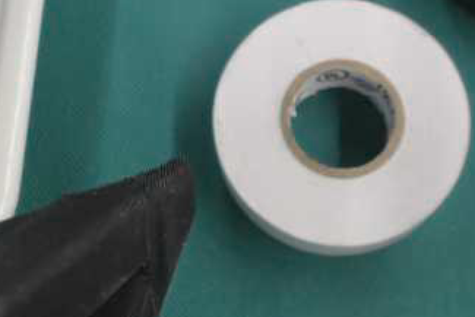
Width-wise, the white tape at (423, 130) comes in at 3 in.
